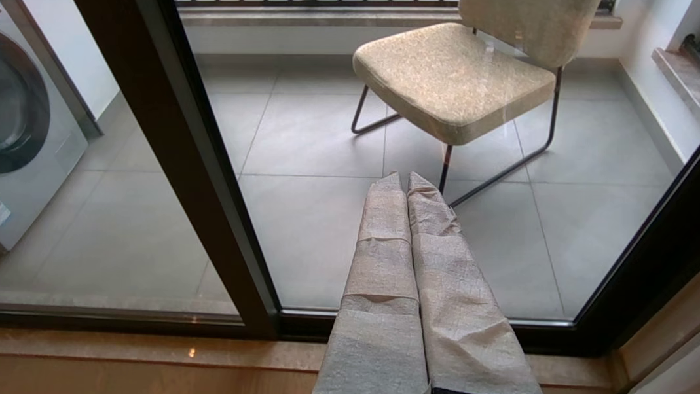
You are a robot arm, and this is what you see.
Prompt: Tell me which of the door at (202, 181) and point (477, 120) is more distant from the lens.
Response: Point (477, 120)

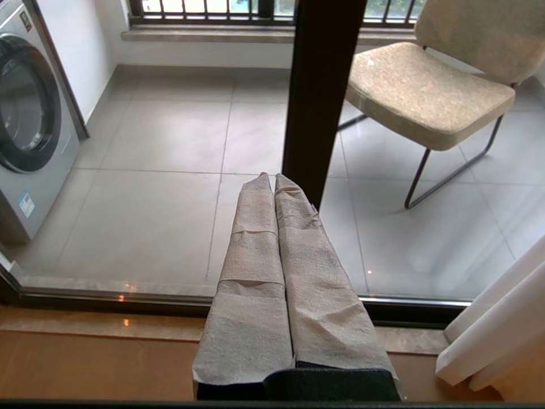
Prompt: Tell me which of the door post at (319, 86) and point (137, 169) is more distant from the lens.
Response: Point (137, 169)

